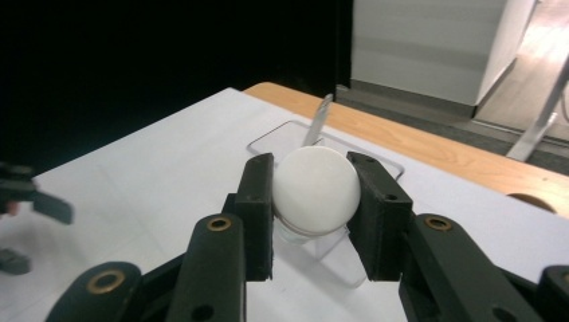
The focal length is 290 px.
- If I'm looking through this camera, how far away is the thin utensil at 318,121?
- 0.265m
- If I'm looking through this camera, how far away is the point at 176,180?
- 0.408m
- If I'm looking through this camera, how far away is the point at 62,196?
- 0.408m
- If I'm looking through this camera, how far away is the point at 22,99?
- 0.677m
